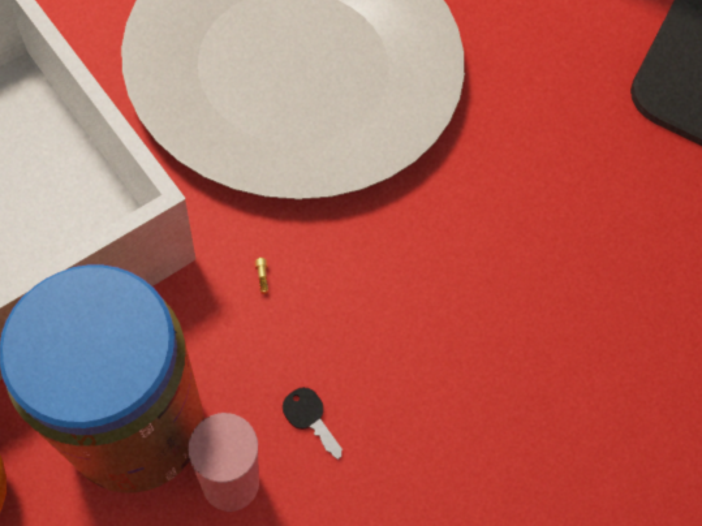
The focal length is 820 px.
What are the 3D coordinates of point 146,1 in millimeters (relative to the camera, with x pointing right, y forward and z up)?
(-138, 549, 177)

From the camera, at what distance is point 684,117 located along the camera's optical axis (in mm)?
559

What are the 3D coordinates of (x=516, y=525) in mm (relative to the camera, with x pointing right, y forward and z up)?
(89, 446, -141)

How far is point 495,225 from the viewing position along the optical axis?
20.55 inches

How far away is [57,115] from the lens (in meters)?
0.522

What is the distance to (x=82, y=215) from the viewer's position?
1.622ft

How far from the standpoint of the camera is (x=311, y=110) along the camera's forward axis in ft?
1.775

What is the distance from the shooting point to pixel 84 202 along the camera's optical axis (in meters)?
0.498

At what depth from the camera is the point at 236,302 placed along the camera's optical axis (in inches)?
19.03

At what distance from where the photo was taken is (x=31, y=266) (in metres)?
0.477

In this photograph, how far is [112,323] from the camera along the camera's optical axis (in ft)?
1.067
